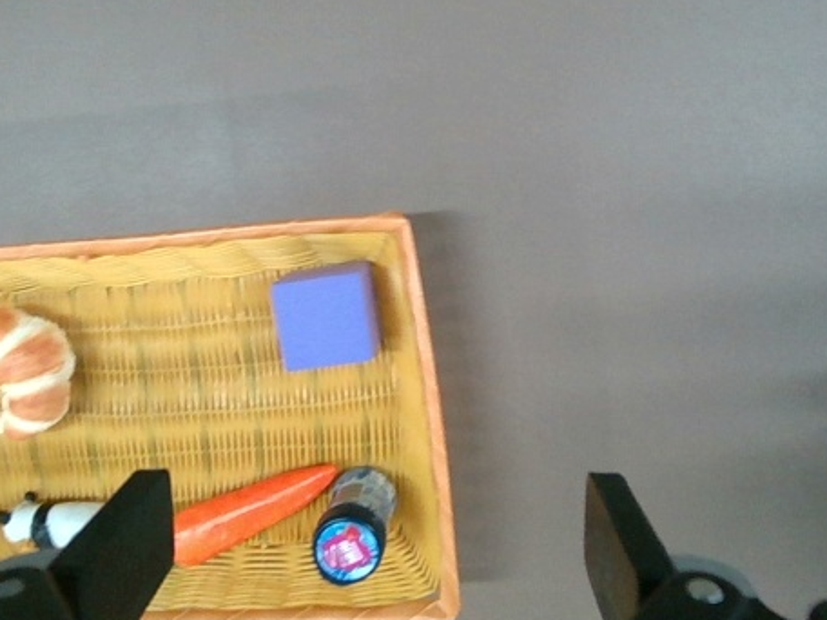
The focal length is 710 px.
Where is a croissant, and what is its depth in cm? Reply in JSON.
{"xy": [28, 354], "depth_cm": 49.9}
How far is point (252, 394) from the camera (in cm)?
53.8
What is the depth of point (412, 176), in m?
0.52
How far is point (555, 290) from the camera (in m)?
0.52
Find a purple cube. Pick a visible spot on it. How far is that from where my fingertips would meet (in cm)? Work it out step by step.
Where the fingertips would meet: pixel (378, 514), depth ≈ 16.4 cm
Purple cube: pixel (321, 305), depth ≈ 46.3 cm
Forward = object depth - fingertip depth = 46.3 - 16.4 = 29.9 cm
Right of the fingertips ≈ -5.6 cm
Down from the fingertips ≈ -2.5 cm
Straight-line distance = √(forward² + right² + down²) = √(29.9² + (-5.6)² + (-2.5)²) = 30.5 cm
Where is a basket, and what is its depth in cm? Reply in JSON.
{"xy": [185, 390], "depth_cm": 54.2}
